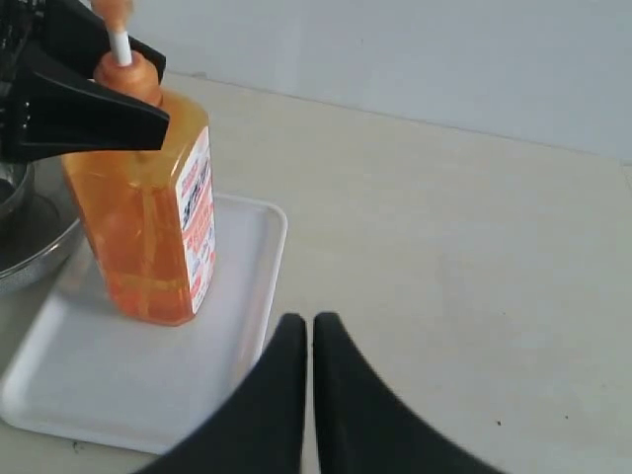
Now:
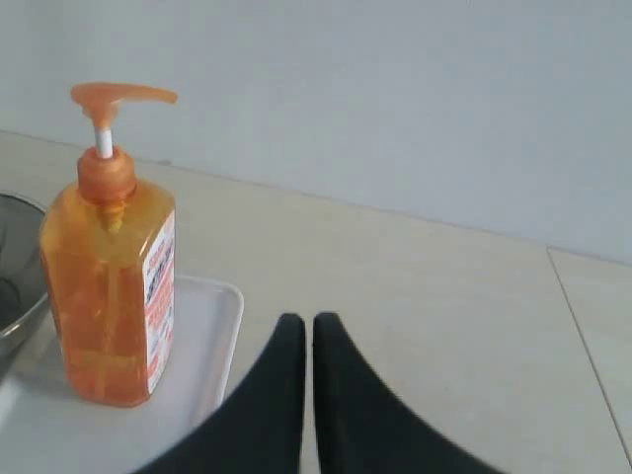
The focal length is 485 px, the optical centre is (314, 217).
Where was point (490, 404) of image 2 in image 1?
[548, 332]
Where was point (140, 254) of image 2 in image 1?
[172, 174]
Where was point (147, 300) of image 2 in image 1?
[184, 223]
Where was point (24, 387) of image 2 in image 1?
[69, 304]
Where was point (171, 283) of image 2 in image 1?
[209, 205]
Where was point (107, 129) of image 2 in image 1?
[122, 31]
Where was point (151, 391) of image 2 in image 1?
[195, 311]
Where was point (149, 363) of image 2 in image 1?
[191, 285]
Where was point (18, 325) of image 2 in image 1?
[57, 244]
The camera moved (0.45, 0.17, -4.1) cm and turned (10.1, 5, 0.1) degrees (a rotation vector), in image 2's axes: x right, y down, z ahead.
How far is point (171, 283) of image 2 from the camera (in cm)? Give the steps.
Match in image 1: (209, 205)
Lens distortion: small
With the camera's turn undone = (209, 205) rotated by (-10.1, -5, -0.1) degrees = (162, 292)
Disparity in x = 162 - 171 = -9 px, too small to triangulate
Estimated depth ≈ 42.7 cm
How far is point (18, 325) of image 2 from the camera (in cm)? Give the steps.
Match in image 1: (57, 244)
Lens distortion: small
With the camera's turn undone = (57, 244) rotated by (-10.1, -5, -0.1) degrees = (-8, 336)
Disparity in x = -8 - 18 = -26 px
Pixels from centre = -8 - 314 = -322 px
Depth = (focal length · move right - pixels from centre · move ahead) / disparity = (485 · 0.45 - (-322) · (-4.1)) / (-26) = (218.25 - 1320.2) / (-26) = -1101.95 / (-26) = 42.4 cm
